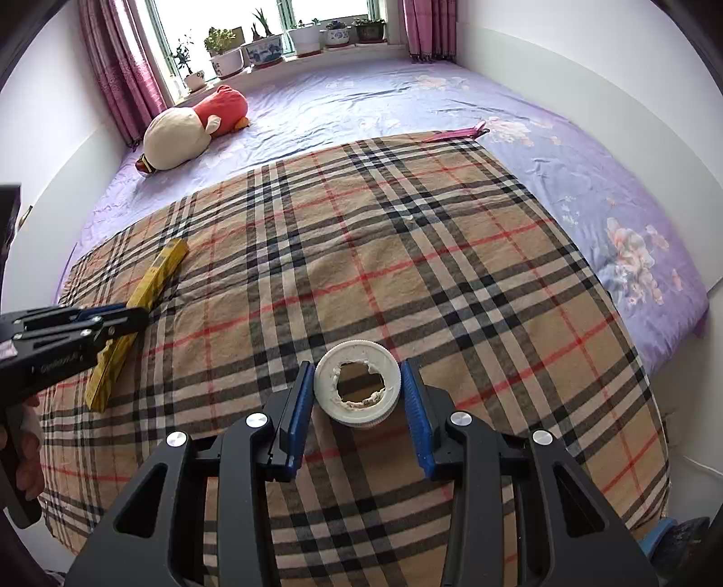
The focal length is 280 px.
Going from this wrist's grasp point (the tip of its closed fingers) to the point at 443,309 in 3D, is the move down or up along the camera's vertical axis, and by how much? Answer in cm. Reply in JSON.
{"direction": "up", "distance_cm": 3.0}

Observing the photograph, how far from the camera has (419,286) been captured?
0.154 meters

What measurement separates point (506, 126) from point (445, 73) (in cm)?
72.4

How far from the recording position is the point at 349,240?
18.0cm

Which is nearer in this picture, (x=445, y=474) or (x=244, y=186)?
(x=445, y=474)

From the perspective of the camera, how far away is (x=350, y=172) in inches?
8.95

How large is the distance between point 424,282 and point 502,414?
8.4 centimetres

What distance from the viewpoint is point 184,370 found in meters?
0.142

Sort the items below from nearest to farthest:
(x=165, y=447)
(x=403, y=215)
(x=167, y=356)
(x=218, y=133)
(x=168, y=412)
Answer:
(x=165, y=447)
(x=168, y=412)
(x=167, y=356)
(x=403, y=215)
(x=218, y=133)

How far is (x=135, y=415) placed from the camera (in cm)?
12.6

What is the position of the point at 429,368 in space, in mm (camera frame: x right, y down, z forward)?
(33, 34, 129)

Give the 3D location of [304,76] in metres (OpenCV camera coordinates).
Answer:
(-0.323, -1.278, 1.207)

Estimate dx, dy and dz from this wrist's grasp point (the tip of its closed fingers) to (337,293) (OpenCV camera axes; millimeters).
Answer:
(-14, -39, 29)

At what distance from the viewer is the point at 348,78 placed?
1.144m

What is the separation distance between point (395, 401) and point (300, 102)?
1.331 meters

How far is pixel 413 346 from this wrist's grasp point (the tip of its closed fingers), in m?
0.029

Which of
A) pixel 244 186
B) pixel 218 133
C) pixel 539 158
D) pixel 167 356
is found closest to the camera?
pixel 167 356

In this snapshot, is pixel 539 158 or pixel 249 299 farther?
pixel 539 158

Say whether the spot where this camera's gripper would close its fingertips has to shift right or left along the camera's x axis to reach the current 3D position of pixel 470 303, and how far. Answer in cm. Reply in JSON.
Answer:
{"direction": "right", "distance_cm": 5.9}

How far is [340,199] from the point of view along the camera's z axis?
20.7cm

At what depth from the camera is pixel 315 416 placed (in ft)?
0.401

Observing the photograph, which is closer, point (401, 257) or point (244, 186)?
point (401, 257)

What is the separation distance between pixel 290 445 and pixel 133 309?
16.3 centimetres

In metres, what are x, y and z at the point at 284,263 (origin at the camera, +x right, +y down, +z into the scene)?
(-0.050, -0.022, 0.176)

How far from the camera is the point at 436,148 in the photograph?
0.239 meters

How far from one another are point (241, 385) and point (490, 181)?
237 millimetres

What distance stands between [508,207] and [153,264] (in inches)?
11.14
